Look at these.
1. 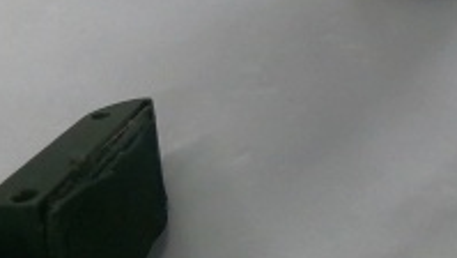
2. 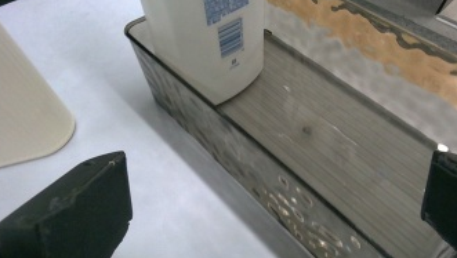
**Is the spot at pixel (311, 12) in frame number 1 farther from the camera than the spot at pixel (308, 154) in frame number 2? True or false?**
False.

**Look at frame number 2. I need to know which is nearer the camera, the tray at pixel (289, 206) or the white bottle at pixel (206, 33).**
The tray.

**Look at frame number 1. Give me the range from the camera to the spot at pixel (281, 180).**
4.1 inches.

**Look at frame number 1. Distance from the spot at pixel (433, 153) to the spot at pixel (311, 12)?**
1.8 inches.

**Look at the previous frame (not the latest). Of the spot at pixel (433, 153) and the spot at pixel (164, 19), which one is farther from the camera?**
The spot at pixel (164, 19).

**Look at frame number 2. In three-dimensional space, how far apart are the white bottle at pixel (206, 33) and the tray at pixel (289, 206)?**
5.1 inches.

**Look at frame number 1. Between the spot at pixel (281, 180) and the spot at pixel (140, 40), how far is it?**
1.9 inches.

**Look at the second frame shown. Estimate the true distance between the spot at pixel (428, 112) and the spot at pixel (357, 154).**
2.6 inches.

